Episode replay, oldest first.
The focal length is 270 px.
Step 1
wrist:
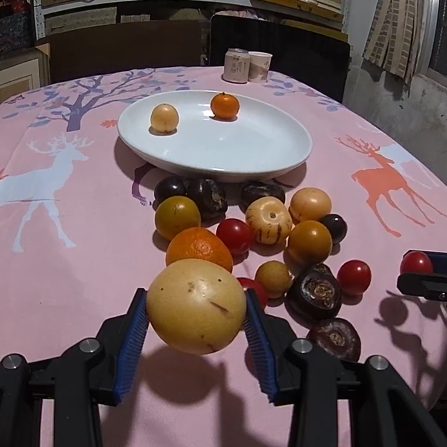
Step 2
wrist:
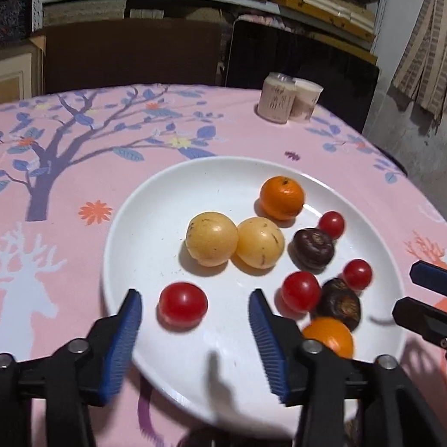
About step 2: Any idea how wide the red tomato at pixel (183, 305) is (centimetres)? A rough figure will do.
About 3 cm across.

